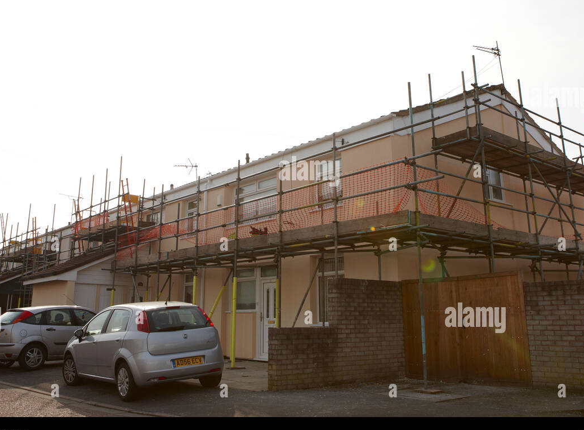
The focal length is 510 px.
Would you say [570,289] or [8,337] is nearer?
[570,289]

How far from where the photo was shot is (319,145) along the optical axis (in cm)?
1374

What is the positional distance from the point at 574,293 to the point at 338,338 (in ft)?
13.0

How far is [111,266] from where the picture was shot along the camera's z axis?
60.0 ft

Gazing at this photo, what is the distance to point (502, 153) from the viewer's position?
38.0 feet

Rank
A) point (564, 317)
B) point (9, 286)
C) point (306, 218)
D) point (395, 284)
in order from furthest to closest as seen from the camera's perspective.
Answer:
point (9, 286)
point (306, 218)
point (395, 284)
point (564, 317)

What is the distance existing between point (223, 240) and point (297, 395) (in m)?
5.65

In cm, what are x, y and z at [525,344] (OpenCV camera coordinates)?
(387, 214, 839)

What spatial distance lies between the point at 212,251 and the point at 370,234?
5.17m

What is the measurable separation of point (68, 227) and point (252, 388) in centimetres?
2089

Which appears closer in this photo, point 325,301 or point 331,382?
point 331,382

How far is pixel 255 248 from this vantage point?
39.0 ft

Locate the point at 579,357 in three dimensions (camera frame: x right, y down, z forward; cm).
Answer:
(442, 218, 775)

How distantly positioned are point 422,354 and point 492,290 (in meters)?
1.87

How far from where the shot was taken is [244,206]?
14.8 m

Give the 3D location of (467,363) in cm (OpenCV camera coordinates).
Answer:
(315, 266, 913)

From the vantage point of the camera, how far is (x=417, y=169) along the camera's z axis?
11428 mm

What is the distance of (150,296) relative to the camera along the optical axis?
18.7 meters

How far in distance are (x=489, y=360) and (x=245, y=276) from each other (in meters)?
7.79

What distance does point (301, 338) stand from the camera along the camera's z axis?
28.9 feet

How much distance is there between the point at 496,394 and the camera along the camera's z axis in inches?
308

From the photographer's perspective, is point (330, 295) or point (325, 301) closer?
point (330, 295)

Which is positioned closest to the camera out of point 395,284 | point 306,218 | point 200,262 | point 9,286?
point 395,284
